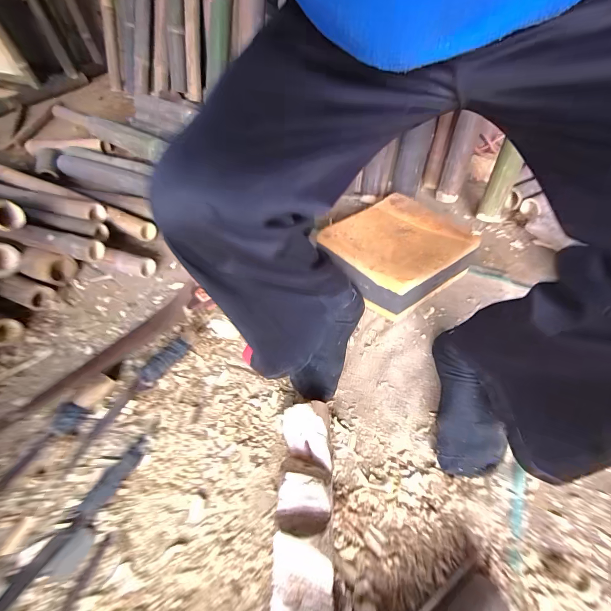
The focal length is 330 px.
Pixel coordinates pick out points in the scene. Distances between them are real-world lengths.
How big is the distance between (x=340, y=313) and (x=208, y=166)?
358 mm

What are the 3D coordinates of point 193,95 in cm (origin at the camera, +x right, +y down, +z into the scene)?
(-51.0, -95.7, 149.4)

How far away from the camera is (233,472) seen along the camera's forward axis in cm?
50.1

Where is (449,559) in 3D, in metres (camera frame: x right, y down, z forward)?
(0.179, 0.316, 0.408)

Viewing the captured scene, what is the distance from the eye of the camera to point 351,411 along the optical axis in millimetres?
551

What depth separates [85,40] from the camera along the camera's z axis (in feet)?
5.651

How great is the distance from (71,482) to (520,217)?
1.095 m

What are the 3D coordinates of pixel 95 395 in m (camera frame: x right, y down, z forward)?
(-0.370, 0.159, 0.578)

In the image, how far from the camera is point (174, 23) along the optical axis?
52.72 inches

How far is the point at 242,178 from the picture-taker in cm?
29.9

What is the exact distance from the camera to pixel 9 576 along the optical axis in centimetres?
43.6

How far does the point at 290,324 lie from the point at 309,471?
0.681ft

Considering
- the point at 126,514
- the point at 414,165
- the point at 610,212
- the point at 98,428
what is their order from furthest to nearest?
the point at 414,165, the point at 98,428, the point at 126,514, the point at 610,212

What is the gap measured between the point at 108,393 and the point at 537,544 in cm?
69.2

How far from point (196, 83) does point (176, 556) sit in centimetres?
171.7

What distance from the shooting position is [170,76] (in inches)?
57.07

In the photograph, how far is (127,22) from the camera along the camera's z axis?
143.6cm

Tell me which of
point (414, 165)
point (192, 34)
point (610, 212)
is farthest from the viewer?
point (192, 34)

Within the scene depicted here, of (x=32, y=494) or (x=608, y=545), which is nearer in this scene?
(x=608, y=545)

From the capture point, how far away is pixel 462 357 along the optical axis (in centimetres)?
51.4

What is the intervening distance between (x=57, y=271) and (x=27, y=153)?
773 millimetres

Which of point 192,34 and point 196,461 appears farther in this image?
point 192,34

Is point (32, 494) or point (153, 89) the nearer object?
point (32, 494)
